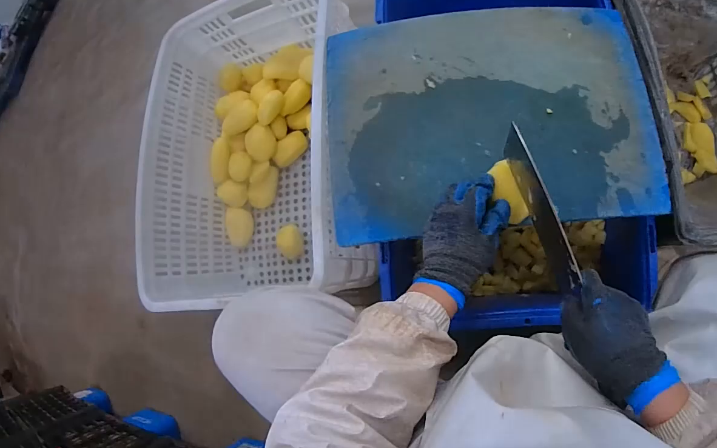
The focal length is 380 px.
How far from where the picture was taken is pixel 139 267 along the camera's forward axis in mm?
631

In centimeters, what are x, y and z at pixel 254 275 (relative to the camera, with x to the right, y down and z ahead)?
(-26.4, 11.9, 91.1)

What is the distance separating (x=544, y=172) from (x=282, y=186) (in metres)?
0.632

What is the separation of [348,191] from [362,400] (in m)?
0.303

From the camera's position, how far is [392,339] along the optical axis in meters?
0.317

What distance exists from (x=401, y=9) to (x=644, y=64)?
406 millimetres

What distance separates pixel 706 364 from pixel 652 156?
293mm

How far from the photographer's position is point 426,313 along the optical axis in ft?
1.141

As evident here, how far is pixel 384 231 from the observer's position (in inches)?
19.53

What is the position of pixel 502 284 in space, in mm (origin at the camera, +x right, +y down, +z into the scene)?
(283, 116, 693)

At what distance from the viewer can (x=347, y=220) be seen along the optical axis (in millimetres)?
516

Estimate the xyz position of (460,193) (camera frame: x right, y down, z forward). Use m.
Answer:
(0.112, -0.035, 0.407)

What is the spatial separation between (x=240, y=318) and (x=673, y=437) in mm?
460

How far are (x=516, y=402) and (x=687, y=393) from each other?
0.161 meters

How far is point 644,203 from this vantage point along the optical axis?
38.8 centimetres

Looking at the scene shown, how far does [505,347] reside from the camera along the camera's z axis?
0.270 m

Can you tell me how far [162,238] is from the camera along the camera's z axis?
2.268ft

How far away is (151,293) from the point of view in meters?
0.639
